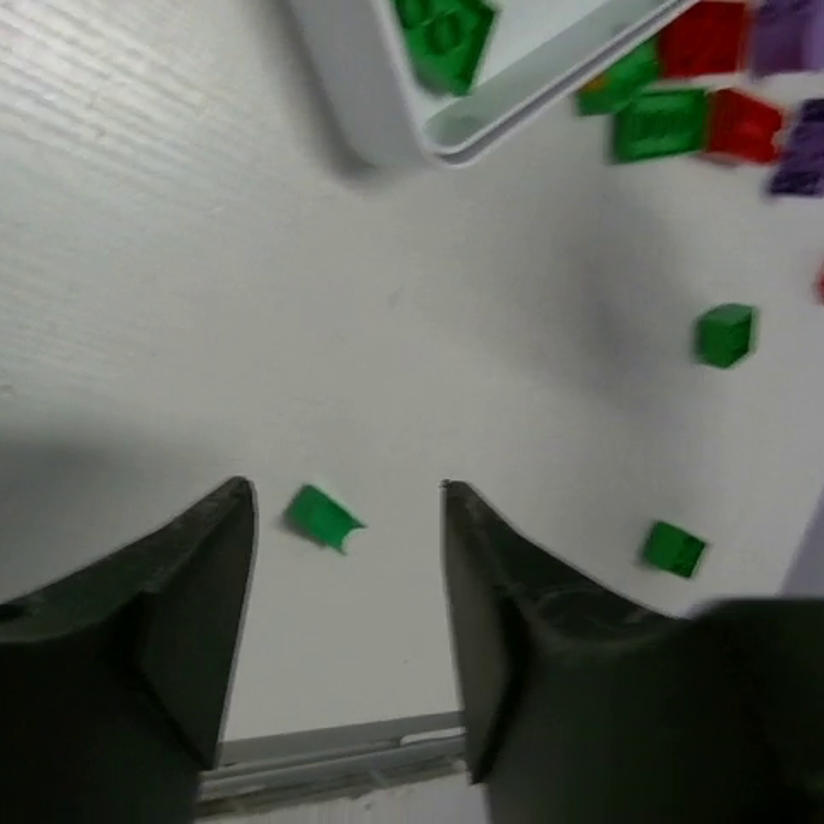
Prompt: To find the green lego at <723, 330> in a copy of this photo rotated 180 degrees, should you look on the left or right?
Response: Left

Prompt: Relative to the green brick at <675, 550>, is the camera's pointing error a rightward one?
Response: No

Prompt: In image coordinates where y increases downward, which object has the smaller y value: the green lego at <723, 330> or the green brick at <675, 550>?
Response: The green lego

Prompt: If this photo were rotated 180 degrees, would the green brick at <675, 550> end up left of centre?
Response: Yes

